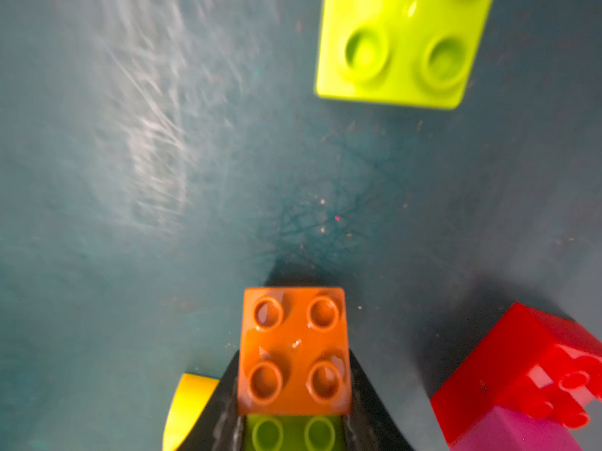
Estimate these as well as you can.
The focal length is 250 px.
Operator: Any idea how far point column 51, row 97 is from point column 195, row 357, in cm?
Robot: 11.0 cm.
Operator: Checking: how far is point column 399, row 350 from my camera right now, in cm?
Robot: 12.0 cm.
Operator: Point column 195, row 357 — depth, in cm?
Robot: 11.9 cm.
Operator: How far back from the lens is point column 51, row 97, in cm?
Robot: 7.3 cm.
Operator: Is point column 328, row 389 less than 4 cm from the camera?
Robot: No.
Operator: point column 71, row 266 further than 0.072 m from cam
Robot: Yes.
